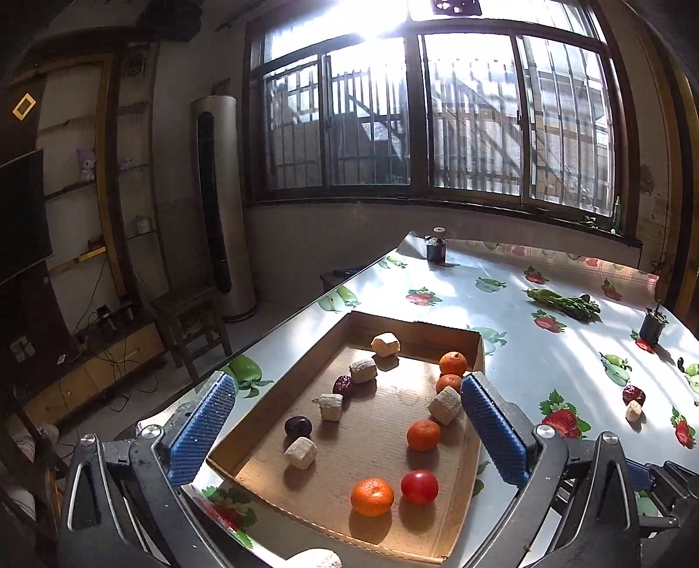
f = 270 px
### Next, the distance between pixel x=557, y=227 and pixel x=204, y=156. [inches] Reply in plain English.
The segment joining pixel x=557, y=227 and pixel x=204, y=156 has a length of 84.6 in.

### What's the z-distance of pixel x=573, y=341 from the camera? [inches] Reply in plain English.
The distance from the camera to pixel x=573, y=341 is 13.4 in.

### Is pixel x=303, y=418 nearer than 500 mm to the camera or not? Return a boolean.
True

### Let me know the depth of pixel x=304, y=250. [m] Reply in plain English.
Pixel x=304, y=250 sits 1.827 m from the camera.

